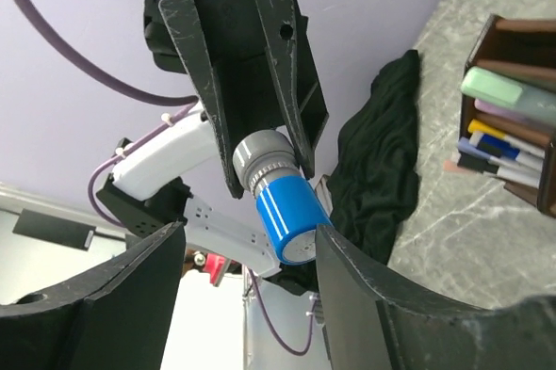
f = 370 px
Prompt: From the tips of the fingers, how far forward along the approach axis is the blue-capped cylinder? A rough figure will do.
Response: 1 cm

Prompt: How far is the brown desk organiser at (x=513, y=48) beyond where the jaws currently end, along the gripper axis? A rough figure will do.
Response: 22 cm

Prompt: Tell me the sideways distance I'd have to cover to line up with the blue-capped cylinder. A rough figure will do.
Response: 2 cm to the right

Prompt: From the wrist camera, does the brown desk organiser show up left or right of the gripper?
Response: Right

